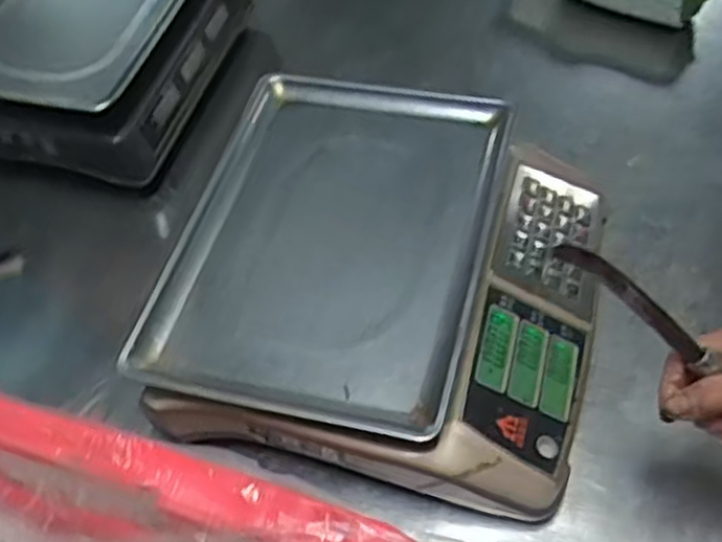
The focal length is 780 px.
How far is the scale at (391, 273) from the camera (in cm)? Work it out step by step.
Opposite edges: (147, 300), (583, 403)
Physical size ≈ 38.6 cm
Size in the image = √((583 − 147)² + (403 − 300)²) = 448 px
Depth = focal length × physical size ÷ size in the image = 780 × 38.6 ÷ 448 = 67.2 cm
